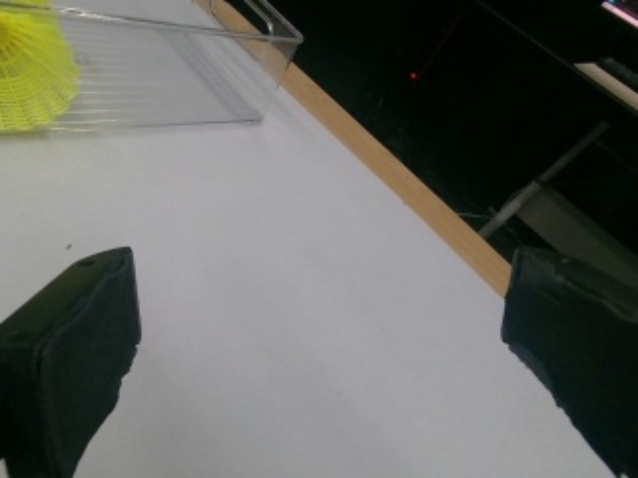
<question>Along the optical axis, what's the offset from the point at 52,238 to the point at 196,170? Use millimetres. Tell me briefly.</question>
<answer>by 84 mm</answer>
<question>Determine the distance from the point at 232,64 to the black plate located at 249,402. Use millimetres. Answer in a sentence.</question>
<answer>I don't see the black plate anywhere in the frame.</answer>
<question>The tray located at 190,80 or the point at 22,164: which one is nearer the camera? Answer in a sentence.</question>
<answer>The point at 22,164 is closest.</answer>
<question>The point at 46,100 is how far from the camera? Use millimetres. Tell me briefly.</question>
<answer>Approximately 231 mm.</answer>
